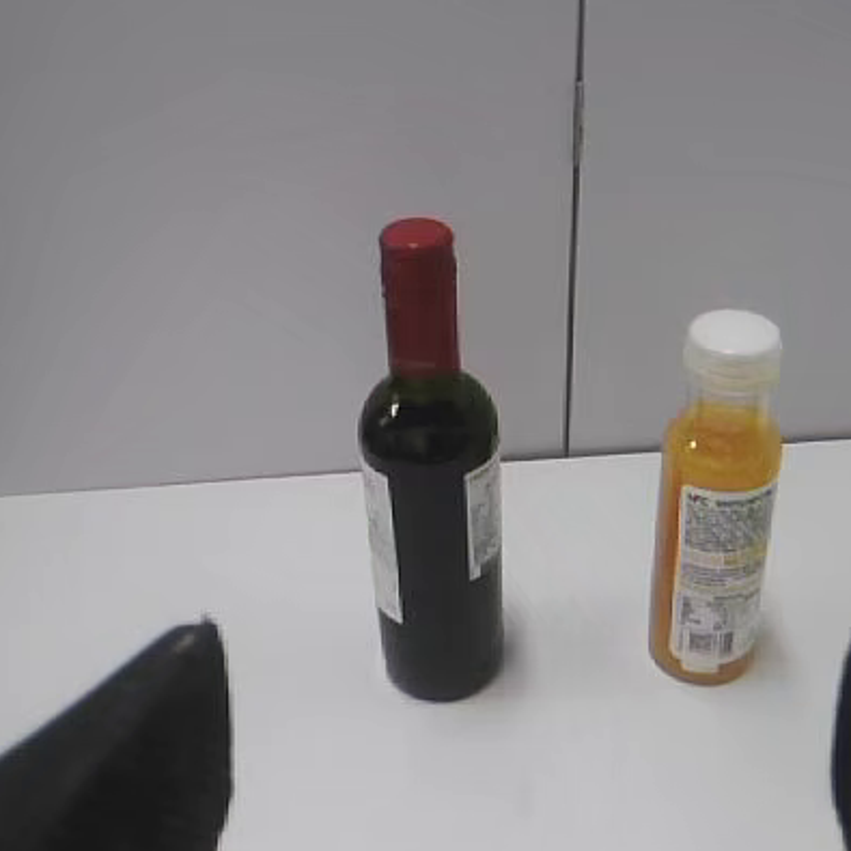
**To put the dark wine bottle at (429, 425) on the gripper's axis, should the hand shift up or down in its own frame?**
down

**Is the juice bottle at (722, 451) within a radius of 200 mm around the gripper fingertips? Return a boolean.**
False

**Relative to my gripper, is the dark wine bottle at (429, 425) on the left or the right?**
left

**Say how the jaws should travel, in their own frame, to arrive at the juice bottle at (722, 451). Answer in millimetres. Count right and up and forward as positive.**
81, -87, 292

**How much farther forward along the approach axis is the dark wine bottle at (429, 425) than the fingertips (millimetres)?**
279

